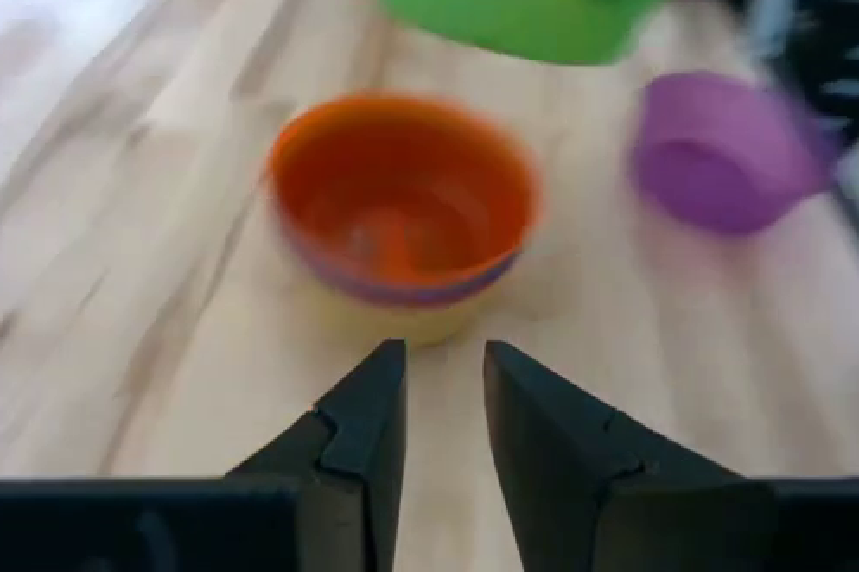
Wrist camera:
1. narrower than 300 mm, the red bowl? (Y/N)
Y.
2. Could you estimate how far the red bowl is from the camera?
316 mm.
